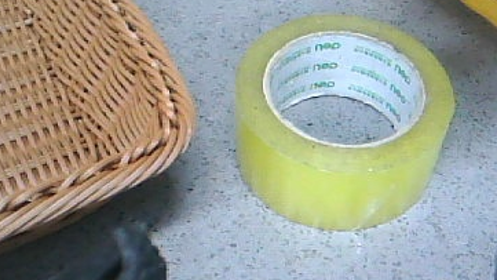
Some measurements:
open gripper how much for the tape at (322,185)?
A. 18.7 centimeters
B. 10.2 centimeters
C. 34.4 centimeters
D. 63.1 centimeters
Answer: B
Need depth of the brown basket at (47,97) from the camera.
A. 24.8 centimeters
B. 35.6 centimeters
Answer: B
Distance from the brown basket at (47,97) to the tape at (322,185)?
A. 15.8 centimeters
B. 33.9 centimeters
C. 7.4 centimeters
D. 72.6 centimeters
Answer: A
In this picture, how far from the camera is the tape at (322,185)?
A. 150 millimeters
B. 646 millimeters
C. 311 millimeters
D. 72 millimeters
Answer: C
